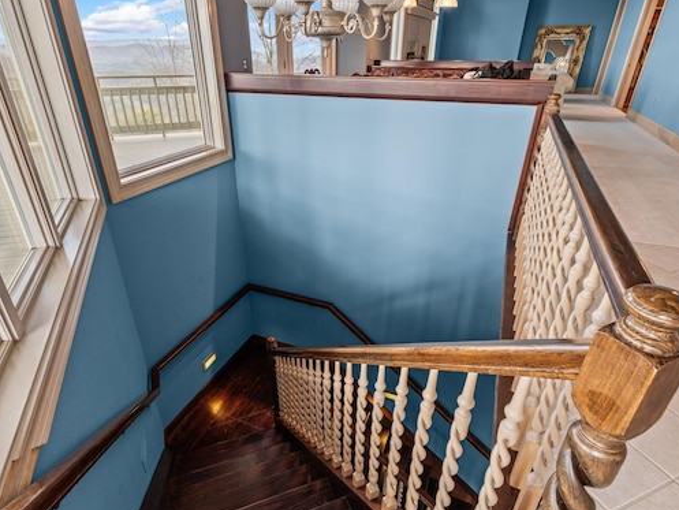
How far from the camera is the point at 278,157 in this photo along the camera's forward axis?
11.3ft

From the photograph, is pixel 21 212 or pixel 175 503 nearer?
pixel 21 212

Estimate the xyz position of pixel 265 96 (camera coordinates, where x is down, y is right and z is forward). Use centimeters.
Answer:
(-130, -61, 324)

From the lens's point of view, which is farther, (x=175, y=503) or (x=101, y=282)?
(x=175, y=503)

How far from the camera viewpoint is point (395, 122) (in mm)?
2897

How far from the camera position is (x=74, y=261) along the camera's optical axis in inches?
63.3

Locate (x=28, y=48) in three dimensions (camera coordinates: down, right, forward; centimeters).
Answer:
(-93, -140, 174)

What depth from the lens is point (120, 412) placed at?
6.38ft

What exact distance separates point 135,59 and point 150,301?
5.39 feet

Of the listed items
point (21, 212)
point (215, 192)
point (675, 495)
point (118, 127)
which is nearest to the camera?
point (675, 495)

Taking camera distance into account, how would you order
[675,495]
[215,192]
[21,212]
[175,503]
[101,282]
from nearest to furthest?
[675,495], [21,212], [101,282], [175,503], [215,192]

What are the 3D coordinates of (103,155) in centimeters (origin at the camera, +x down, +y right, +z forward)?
(-55, -131, 214)

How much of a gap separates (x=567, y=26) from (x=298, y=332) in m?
10.1

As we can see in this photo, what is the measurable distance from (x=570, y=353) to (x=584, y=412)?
9 cm

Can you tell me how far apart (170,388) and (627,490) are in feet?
10.1

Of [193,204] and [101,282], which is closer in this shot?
[101,282]

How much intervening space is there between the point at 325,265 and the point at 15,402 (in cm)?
293

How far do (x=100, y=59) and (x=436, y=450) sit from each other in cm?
395

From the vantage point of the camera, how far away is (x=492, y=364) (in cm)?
78

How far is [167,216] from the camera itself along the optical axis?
9.31 feet

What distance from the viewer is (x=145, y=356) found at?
277 centimetres

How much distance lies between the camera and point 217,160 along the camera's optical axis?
11.0 ft

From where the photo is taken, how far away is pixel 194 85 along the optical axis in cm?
318
